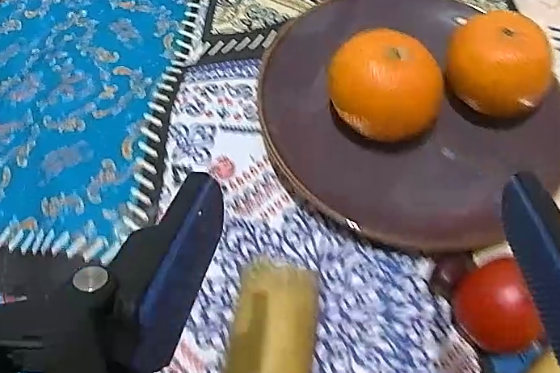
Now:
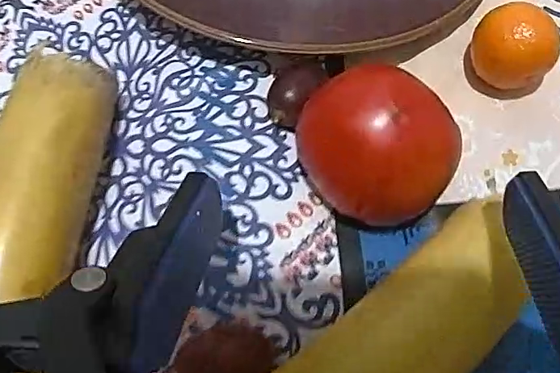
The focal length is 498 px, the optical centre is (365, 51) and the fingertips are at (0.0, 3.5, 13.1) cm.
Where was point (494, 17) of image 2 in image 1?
out of view
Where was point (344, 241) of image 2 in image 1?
[483, 365]
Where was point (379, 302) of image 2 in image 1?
out of view
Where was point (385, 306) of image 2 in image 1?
out of view
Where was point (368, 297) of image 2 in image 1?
out of view
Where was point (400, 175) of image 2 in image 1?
[524, 326]
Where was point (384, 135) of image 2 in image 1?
[516, 305]
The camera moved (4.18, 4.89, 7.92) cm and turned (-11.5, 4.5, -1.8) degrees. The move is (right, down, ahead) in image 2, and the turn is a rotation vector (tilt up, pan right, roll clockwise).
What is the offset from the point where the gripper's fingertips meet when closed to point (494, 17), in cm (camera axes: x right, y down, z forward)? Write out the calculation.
In image 1: out of view, so can't triangulate
Estimated depth ≈ 17.6 cm
Right of the camera ≈ 4.7 cm
Down from the camera ≈ -1.3 cm
Offset = (right, down, depth) − fingertips = (4.7, -1.3, 17.6) − (0.0, 3.5, 13.1) = (4.7, -4.8, 4.5) cm
Is that point where the fingertips would close? no
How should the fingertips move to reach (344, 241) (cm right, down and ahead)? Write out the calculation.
In image 1: (483, 365)
Lens distortion: too large to triangulate
Estimated depth ≈ 14.4 cm
Right of the camera ≈ -0.6 cm
Down from the camera ≈ 5.8 cm
Offset = (right, down, depth) − fingertips = (-0.6, 5.8, 14.4) − (0.0, 3.5, 13.1) = (-0.6, 2.3, 1.3) cm
Is that point where the fingertips would close? no
